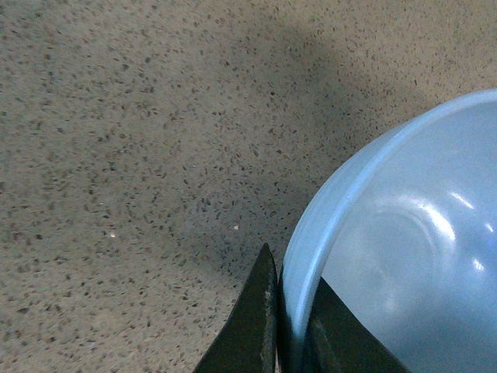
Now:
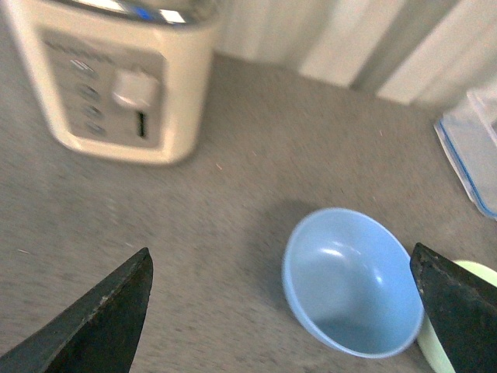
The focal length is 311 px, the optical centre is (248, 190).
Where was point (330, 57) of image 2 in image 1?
out of view
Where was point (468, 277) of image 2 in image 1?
on the gripper
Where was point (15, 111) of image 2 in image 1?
out of view
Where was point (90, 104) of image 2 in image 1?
out of view
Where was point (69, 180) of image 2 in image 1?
out of view
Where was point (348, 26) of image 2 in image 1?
out of view
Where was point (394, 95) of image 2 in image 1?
out of view
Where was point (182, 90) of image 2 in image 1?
out of view
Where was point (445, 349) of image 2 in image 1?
on the gripper
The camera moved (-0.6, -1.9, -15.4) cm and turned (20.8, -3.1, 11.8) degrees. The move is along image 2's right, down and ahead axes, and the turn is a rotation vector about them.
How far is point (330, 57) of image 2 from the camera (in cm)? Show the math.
Same point in image 1: out of view, so can't triangulate
Depth by eye ≈ 50.8 cm
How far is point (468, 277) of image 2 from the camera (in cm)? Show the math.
Same point in image 1: it moves with the camera, so can't triangulate
Depth by eye ≈ 8.3 cm
